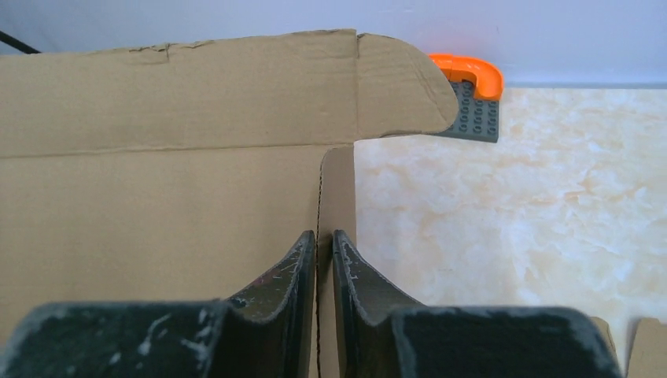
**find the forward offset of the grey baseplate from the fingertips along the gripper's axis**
About 23.5cm

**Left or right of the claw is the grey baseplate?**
Right

